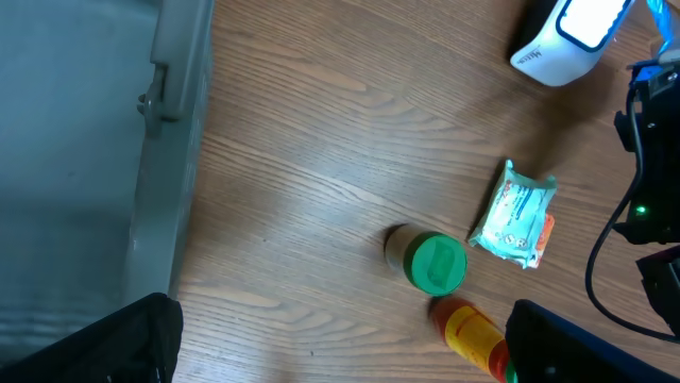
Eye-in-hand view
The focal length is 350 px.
What distance along the pointing axis separates the jaws from the teal packet seen at (508, 230)? In meters, please. Digits only.

0.307

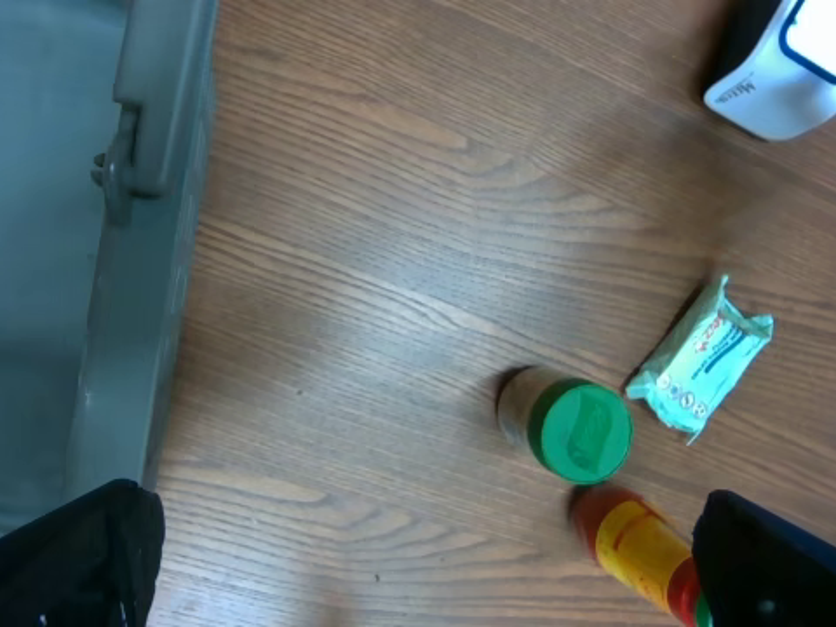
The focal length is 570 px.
What distance along the pointing axis separates the jaws from the teal packet seen at (690, 373)? In meters, please. Digits only.

0.307

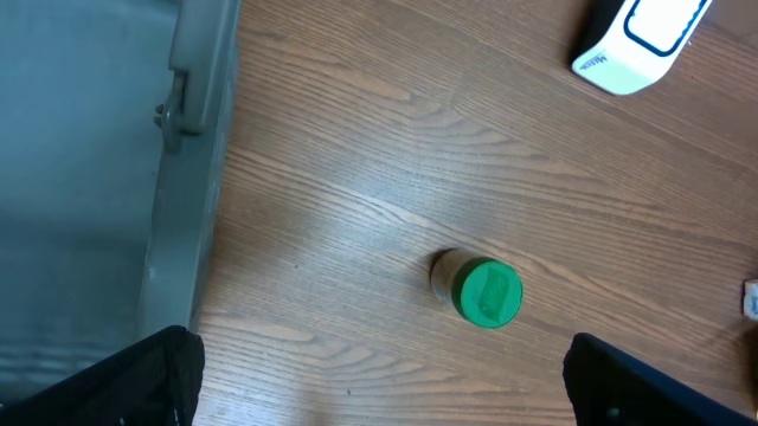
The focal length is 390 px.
What distance along the pointing axis separates the jaws from the grey bin seen at (111, 178)? In meters, please. Digits only.

0.266

